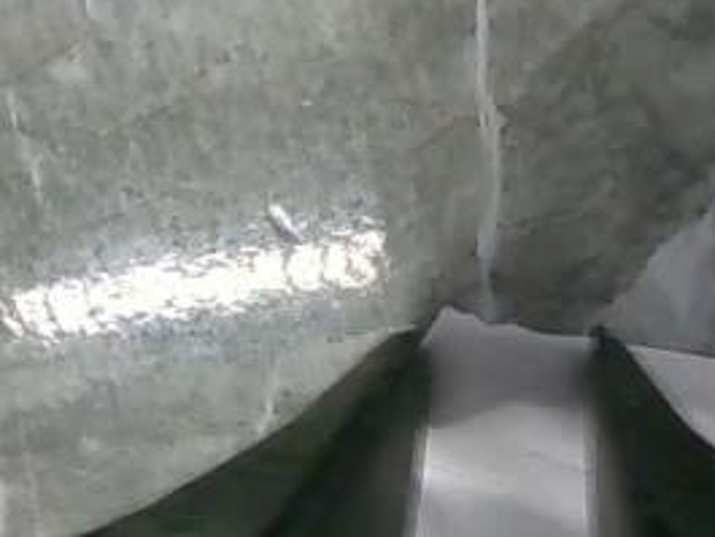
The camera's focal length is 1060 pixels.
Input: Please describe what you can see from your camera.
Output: I see a grey-green, marble-like surface with pale veins running through it and a bright strip of glare on the left. Two dark gripper fingers reach in from the bottom, with a pale, whitish area visible between them. I don't see any clear object to pick up.
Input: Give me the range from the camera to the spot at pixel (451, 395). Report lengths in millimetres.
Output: 153 mm
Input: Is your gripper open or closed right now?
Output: It's open.
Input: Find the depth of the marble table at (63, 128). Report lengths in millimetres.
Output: 151 mm
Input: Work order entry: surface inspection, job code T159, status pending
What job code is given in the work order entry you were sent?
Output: T159
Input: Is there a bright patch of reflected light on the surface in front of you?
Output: Yes, there is.
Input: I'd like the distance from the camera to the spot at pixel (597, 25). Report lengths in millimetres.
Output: 129 mm
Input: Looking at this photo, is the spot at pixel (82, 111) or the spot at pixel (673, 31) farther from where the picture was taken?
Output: the spot at pixel (82, 111)
